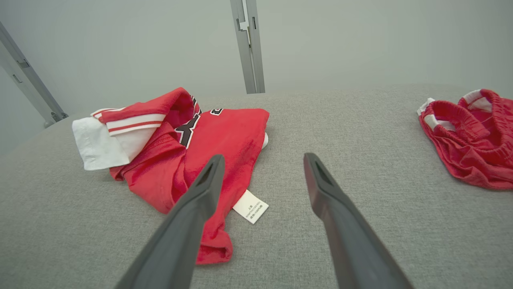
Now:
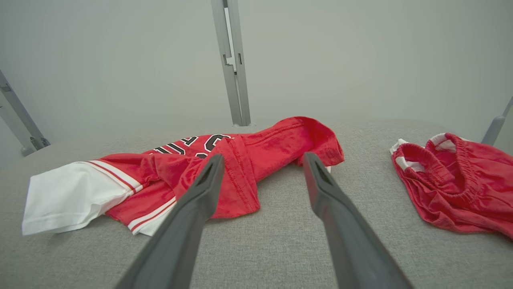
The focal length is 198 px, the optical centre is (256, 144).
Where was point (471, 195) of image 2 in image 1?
[508, 150]
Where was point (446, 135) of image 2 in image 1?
[482, 92]
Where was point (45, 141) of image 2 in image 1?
[65, 116]
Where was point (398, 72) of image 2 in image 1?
[426, 35]
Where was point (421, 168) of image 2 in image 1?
[451, 127]
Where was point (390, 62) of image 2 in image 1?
[418, 23]
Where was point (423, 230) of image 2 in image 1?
[452, 187]
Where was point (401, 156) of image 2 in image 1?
[431, 114]
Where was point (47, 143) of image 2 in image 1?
[66, 116]
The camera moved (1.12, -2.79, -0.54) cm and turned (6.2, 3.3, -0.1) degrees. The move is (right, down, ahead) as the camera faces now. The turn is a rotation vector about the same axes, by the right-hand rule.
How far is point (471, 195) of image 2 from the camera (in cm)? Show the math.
Match in image 1: (508, 150)
Lens distortion: too large to triangulate
Depth ≈ 20.5 cm
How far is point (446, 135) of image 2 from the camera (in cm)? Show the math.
Match in image 1: (482, 92)
Lens distortion: too large to triangulate
Depth ≈ 27.0 cm
